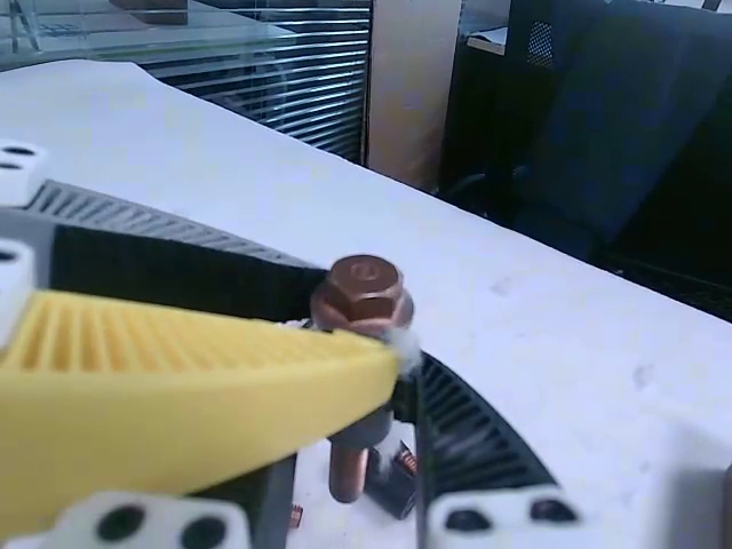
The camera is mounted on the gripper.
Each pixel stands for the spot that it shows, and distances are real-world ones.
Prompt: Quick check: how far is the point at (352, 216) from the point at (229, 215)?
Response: 3.9 inches

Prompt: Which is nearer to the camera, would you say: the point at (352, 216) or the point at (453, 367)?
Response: the point at (453, 367)

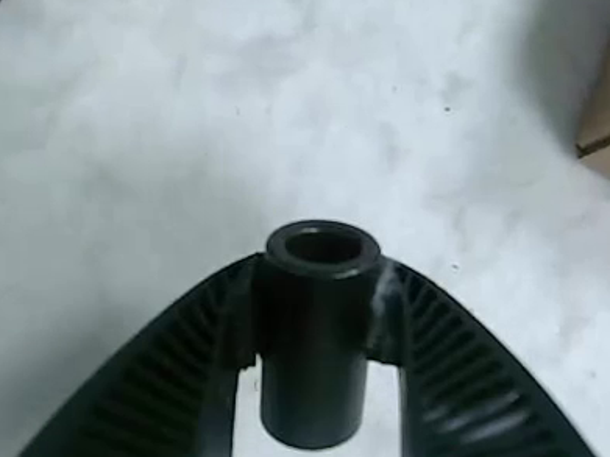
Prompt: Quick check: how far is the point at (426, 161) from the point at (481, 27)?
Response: 1.6 inches

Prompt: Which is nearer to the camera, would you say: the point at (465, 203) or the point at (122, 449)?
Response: the point at (122, 449)

